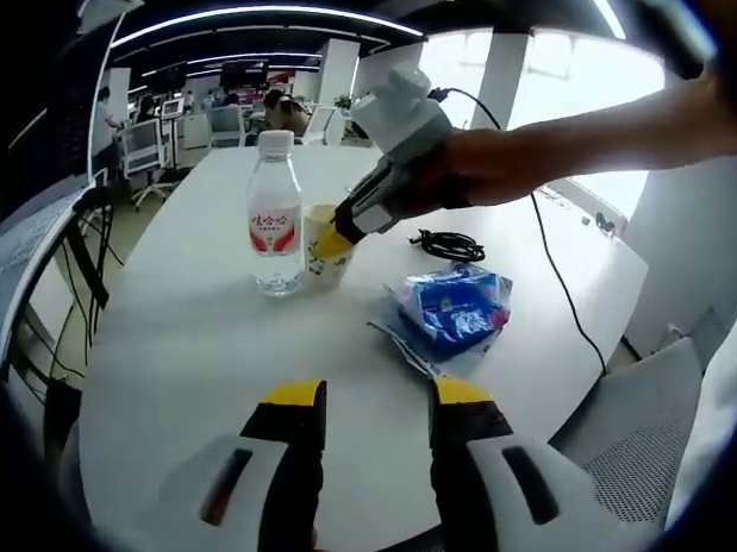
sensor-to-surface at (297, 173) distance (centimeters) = 63.1
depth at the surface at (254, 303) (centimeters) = 25.9
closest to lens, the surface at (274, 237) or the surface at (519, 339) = surface at (274, 237)
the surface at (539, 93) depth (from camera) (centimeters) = 178.0
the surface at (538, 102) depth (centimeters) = 184.8
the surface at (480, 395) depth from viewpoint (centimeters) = 8.4
